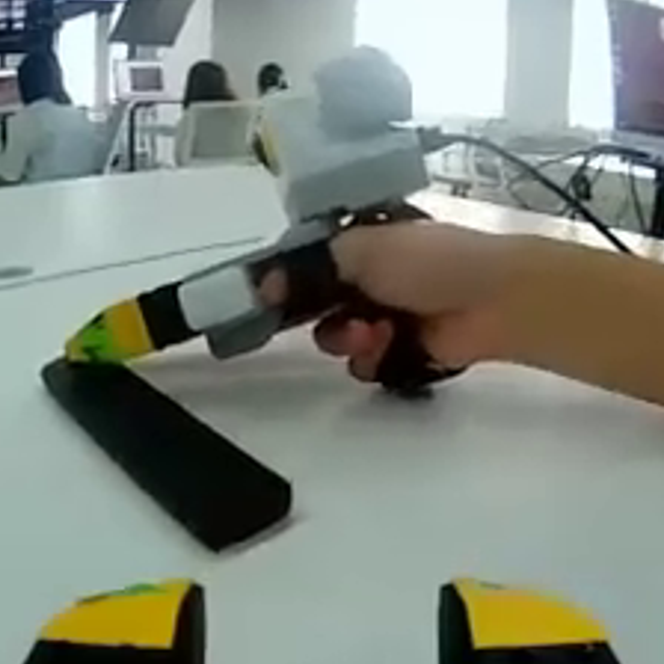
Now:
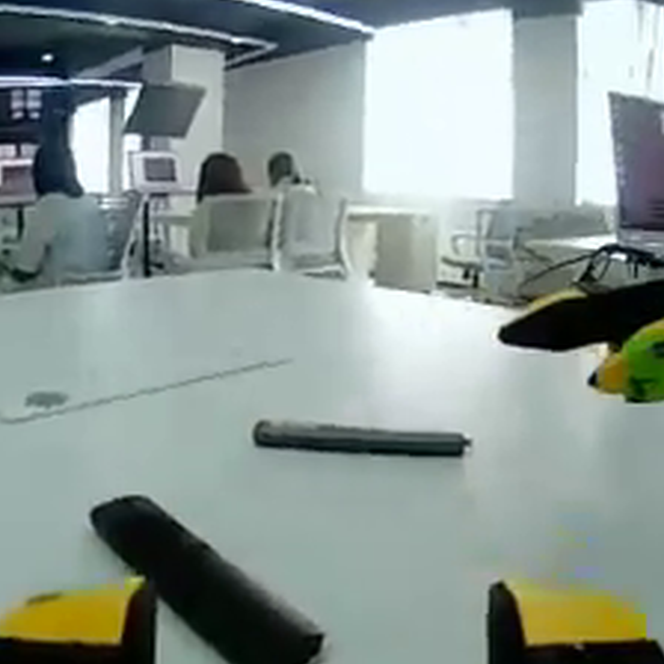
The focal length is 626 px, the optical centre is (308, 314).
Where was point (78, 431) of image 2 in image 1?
[41, 300]
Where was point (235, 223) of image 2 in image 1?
[221, 130]
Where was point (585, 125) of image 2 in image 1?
[580, 46]
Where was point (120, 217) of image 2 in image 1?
[104, 128]
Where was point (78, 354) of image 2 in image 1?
[49, 236]
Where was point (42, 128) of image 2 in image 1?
[27, 39]
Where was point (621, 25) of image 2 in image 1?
out of view
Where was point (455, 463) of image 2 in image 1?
hidden
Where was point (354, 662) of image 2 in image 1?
[328, 527]
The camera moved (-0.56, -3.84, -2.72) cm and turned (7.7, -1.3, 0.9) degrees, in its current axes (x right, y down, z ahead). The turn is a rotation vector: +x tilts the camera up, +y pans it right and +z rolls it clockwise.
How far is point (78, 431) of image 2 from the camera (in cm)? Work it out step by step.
Same point in image 1: (41, 300)
Lens distortion: too large to triangulate
Estimated depth ≈ 44.5 cm
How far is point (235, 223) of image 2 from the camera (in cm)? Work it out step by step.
Same point in image 1: (221, 130)
Lens distortion: too large to triangulate
Estimated depth ≈ 292.3 cm
